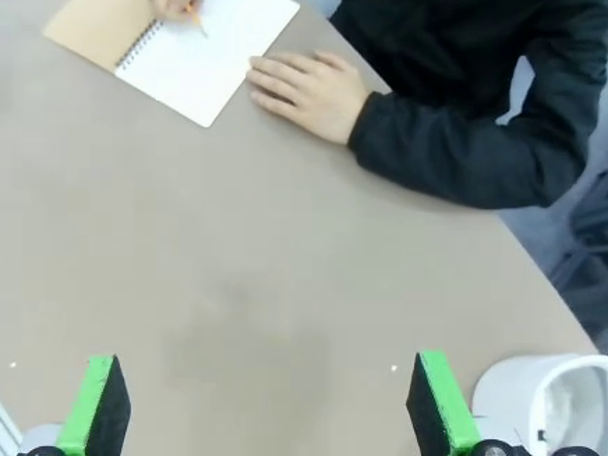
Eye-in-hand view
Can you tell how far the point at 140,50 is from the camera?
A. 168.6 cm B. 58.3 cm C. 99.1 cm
B
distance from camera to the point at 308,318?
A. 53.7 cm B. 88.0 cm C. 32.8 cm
A
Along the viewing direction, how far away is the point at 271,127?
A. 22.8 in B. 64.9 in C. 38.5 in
A
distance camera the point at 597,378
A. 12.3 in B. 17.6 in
B
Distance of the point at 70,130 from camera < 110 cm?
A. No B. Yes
B
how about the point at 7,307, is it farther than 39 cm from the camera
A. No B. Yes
B
